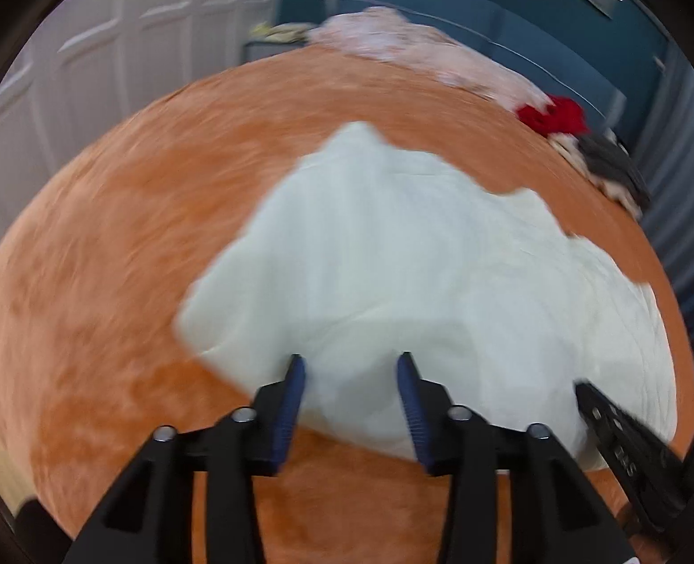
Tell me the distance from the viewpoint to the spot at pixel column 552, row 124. 79.6 centimeters
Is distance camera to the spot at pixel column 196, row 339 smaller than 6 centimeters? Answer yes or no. No
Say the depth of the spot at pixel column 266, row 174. 27.5 centimeters
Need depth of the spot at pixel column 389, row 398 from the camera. 12.0 centimeters
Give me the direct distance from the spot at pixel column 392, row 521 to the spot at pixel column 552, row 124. 138.0 centimeters
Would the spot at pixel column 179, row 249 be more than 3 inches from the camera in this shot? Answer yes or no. Yes
